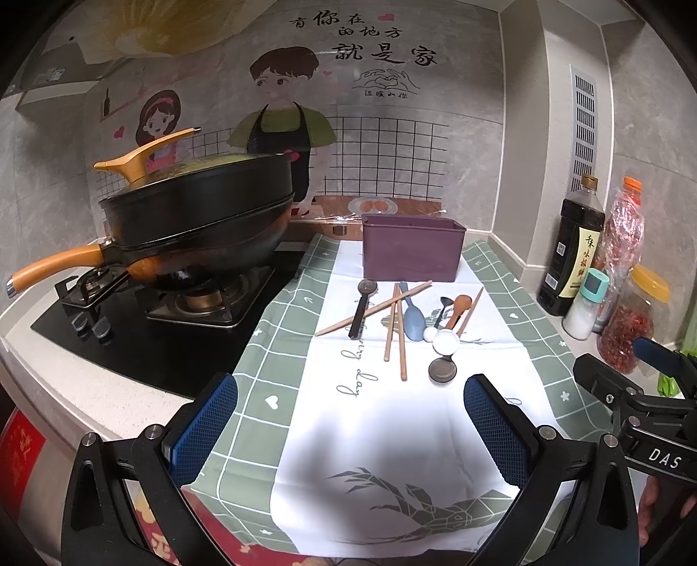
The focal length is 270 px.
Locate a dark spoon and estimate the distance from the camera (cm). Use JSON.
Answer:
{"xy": [443, 369], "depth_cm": 29.0}

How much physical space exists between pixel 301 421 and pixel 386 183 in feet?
1.774

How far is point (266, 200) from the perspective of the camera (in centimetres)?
31.9

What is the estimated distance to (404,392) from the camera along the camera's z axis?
27.7 centimetres

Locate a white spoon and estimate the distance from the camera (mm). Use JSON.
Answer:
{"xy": [444, 340], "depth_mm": 328}

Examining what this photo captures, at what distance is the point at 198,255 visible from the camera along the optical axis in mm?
276

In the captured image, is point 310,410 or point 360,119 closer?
point 310,410

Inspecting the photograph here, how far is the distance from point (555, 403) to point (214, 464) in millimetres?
379

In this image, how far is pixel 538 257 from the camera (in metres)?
0.447

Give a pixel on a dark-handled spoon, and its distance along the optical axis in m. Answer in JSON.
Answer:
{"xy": [361, 306], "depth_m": 0.405}

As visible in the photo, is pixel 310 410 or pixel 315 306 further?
pixel 315 306

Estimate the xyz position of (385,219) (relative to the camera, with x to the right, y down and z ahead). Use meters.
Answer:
(0.071, -0.146, 0.512)

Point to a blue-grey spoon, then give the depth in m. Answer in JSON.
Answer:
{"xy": [413, 321], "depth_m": 0.373}

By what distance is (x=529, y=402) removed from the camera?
24.6 centimetres

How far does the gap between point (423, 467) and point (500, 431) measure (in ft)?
0.548

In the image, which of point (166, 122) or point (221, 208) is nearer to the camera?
point (221, 208)

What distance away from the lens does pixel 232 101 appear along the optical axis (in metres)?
0.494

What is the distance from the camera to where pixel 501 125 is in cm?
47.7

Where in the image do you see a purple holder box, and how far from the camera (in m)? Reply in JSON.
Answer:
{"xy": [411, 252], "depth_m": 0.468}

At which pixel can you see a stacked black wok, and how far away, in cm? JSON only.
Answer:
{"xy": [196, 223], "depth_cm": 25.3}

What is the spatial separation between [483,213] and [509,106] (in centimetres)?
29.6

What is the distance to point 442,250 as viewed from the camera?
46.3 cm

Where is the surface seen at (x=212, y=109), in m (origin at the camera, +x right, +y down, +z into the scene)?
(-0.352, -0.474, 0.504)
